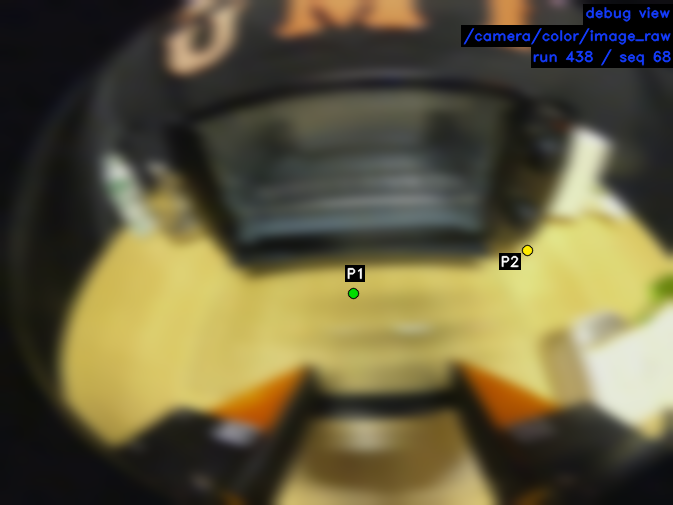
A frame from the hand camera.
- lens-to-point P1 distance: 9.3 in
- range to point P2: 9.9 in
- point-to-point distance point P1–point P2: 8.6 in
